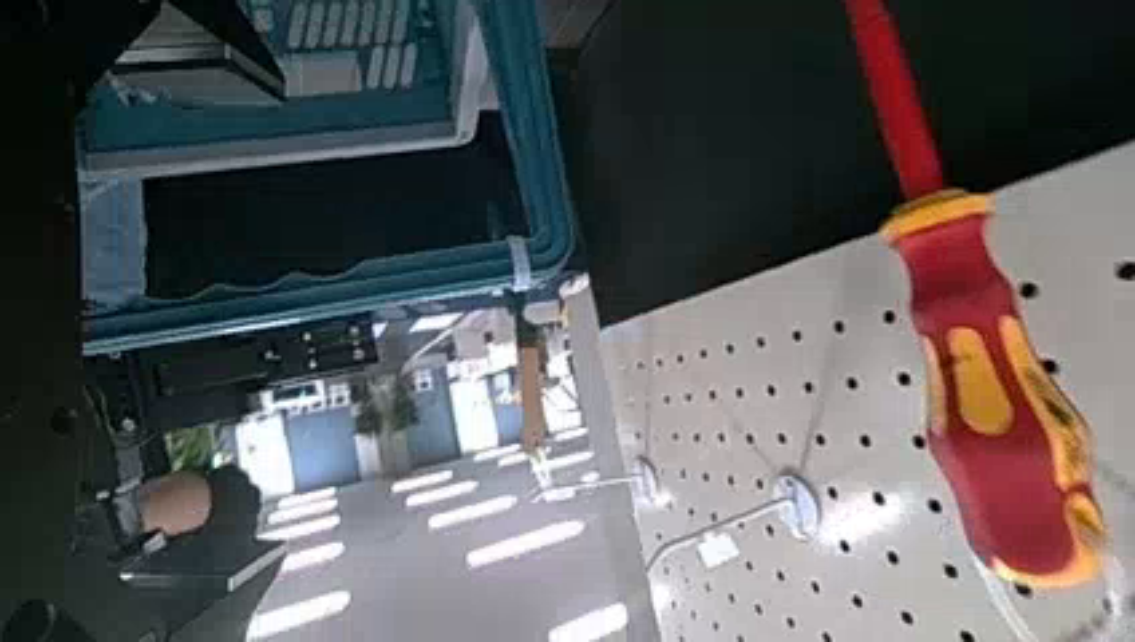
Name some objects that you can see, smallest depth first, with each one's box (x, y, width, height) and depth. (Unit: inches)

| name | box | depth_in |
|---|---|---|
| red and yellow screwdriver | [843, 0, 263, 588] | 5.3 |
| teal plastic crate | [83, 0, 493, 353] | 11.6 |
| metal pegboard hook | [645, 473, 177, 102] | 13.0 |

